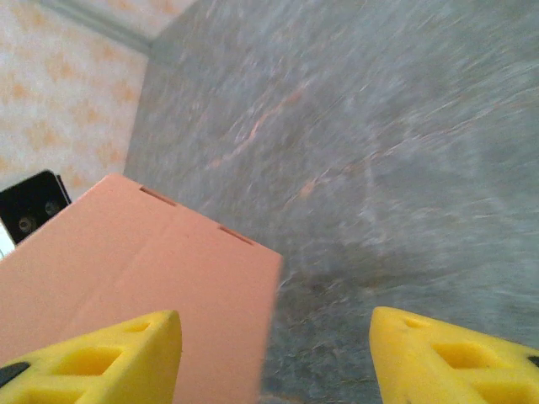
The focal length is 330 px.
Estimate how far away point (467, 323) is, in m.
0.176
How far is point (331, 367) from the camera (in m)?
0.233
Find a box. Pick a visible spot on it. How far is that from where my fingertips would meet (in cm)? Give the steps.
Where the fingertips would meet: at (274, 323), depth ≈ 9.3 cm
Box: at (124, 254), depth ≈ 13.3 cm
Ahead = object depth - fingertip depth = 13.3 - 9.3 = 4.0 cm
Right of the fingertips ≈ -6.1 cm
Down from the fingertips ≈ -1.3 cm
Straight-line distance = sqrt(ahead^2 + right^2 + down^2) = sqrt(4.0^2 + (-6.1)^2 + (-1.3)^2) = 7.4 cm
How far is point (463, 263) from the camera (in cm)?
18.4
